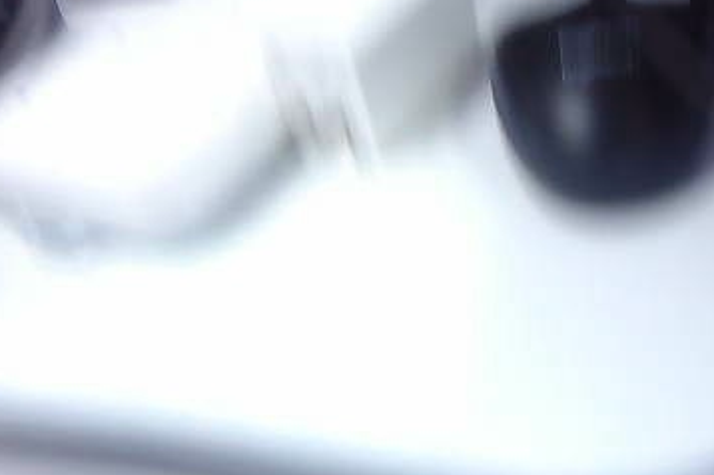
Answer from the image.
Q: gripper aperture needed for the black mouse at (605, 88)? A rough figure will do. Say it as you would aloud.
A: six centimetres
Q: What's the depth of the black mouse at (605, 88) in this frame? A rough figure will do. Say it as you would aloud.
A: twenty-three centimetres
